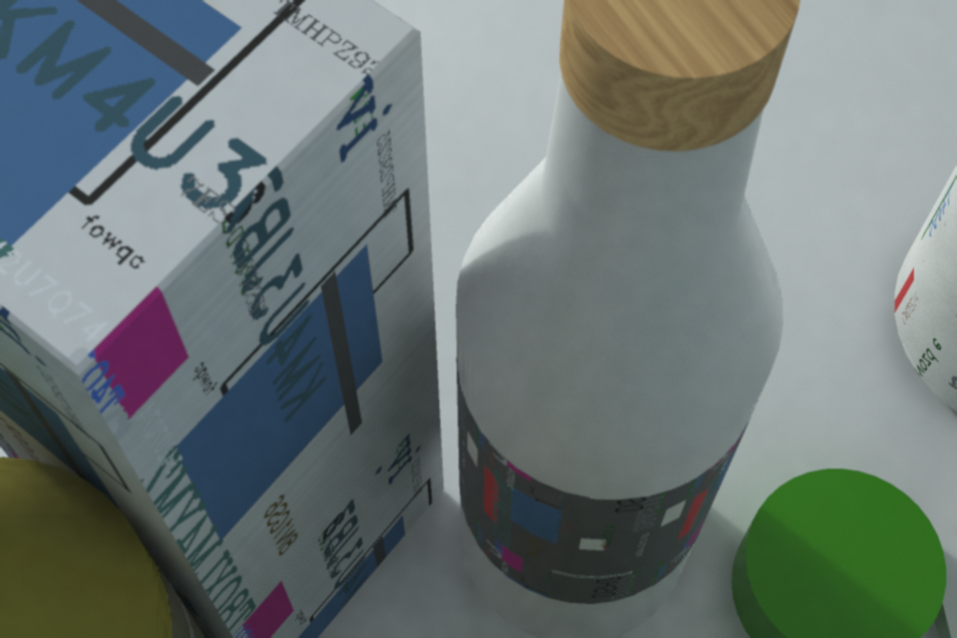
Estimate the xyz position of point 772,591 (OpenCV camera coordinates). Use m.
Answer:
(0.072, 0.067, 0.370)

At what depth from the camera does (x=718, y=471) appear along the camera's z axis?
0.296 meters

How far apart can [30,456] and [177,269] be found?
0.135 m

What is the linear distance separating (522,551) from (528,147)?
0.160 m

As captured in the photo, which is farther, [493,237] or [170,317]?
[493,237]

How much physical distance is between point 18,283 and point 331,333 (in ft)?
0.238

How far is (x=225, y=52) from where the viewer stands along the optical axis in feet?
0.716

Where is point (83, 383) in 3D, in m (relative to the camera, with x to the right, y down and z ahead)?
(-0.052, 0.009, 0.199)

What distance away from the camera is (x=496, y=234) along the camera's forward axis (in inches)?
10.21

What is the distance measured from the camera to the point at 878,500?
0.380 metres

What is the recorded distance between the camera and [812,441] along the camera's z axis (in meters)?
0.412

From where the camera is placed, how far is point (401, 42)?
8.64 inches

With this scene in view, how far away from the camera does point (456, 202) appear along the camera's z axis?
1.456 feet

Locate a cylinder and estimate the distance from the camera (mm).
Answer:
(838, 561), 373 mm

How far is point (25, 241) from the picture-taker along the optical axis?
205 mm

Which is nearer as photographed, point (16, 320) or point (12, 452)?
point (16, 320)

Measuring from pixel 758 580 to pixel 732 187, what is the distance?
17.7cm

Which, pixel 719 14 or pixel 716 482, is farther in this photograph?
pixel 716 482
